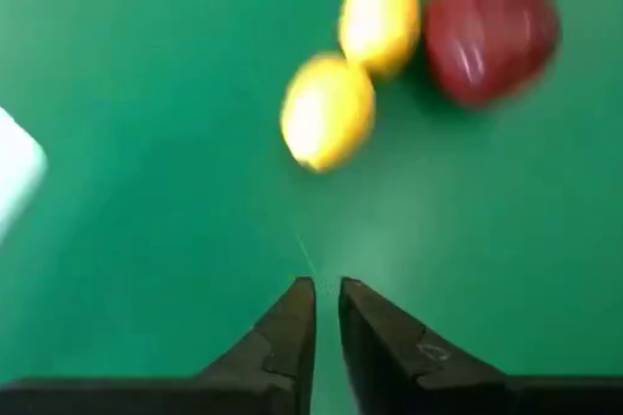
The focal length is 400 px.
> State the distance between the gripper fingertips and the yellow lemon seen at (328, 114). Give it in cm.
Approx. 14.7 cm.
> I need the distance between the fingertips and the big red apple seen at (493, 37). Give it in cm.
Approx. 20.8 cm.
